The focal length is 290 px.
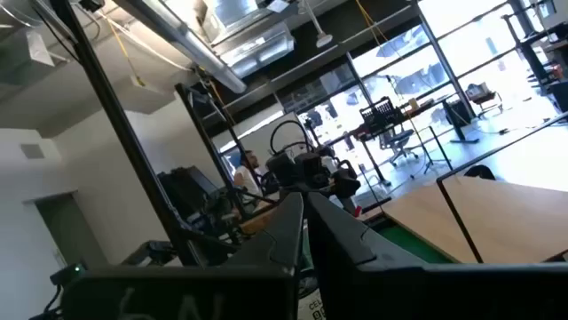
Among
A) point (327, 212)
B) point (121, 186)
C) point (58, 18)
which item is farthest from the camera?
point (121, 186)

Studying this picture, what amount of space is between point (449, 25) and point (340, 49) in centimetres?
154.9

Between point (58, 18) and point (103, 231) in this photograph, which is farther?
point (103, 231)

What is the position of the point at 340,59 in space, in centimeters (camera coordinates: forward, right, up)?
(435.6, 84.1, 154.4)

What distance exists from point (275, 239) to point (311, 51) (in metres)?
4.632

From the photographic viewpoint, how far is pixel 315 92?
4.414 meters

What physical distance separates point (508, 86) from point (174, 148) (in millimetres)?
4743

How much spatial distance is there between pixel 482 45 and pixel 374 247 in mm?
5083

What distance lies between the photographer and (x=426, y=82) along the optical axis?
4190 millimetres

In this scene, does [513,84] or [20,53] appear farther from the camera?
[513,84]

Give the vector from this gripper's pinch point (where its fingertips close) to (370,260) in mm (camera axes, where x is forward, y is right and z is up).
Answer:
(-49, 7, -2)

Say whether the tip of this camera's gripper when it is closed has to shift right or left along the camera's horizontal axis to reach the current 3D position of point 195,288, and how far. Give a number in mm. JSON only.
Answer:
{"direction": "left", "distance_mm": 21}

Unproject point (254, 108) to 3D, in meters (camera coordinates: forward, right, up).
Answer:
(4.508, -0.476, 0.816)

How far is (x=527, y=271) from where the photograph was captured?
0.036 metres

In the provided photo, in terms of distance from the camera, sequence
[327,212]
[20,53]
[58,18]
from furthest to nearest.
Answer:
1. [20,53]
2. [58,18]
3. [327,212]

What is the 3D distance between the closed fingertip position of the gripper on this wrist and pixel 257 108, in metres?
4.492

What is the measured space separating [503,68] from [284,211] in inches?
201.78

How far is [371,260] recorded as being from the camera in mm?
59

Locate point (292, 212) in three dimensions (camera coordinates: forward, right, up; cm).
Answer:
(8.6, 0.2, -1.5)

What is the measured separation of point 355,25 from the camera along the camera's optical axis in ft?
13.856

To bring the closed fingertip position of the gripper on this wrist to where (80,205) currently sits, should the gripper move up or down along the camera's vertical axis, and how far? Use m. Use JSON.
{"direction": "down", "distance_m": 0.542}

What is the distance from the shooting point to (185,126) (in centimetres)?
400.0

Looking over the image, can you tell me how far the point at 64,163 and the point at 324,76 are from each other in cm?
373.2

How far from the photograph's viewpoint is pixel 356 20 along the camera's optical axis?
421.8 cm

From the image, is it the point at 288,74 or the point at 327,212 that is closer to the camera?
the point at 327,212

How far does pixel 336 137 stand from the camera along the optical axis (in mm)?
4293

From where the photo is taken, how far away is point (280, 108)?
14.655 feet
